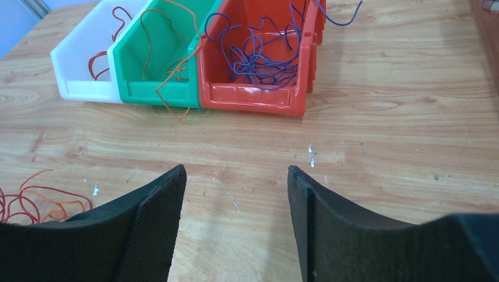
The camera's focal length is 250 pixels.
(1) Pushing the white plastic bin at x=89, y=40 leftward: does that bring it nearer the image centre? Format: JSON
Solution: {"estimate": "no"}
(2) To push the green plastic bin at x=172, y=48 out of the shot without it ever being centred, should the camera turn left or right? Format: JSON
Solution: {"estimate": "right"}
(3) If a spotlight crossed the photo starting at the right edge, would it light the green plastic bin at x=172, y=48 after or before lighting the centre? Format: JSON
Solution: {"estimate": "after"}
